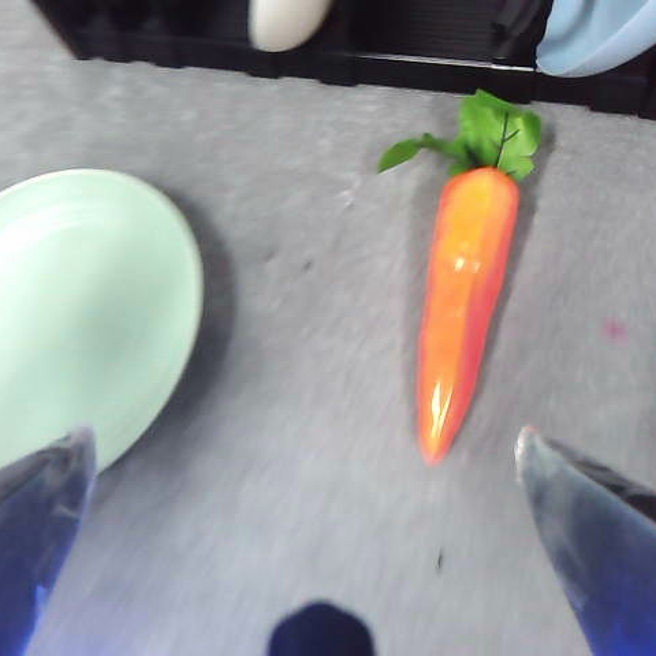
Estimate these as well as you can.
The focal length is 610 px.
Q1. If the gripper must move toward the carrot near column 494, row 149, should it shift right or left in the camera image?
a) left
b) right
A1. b) right

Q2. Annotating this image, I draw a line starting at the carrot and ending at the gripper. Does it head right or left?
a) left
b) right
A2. a) left

